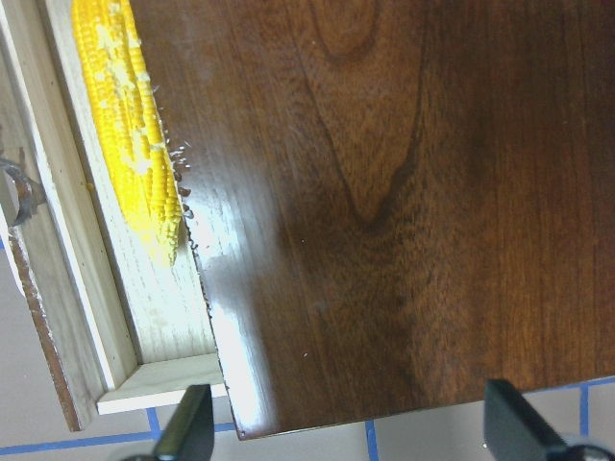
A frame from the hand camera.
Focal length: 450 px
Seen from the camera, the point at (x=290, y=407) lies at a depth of 10.5 inches.
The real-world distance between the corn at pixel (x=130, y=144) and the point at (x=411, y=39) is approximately 6.9 inches.
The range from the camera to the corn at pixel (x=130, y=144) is 10.8 inches.
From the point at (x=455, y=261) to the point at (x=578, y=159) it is 3.3 inches.
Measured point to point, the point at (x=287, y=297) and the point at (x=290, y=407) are 2.7 inches apart.
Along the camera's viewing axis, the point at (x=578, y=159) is 9.4 inches out.
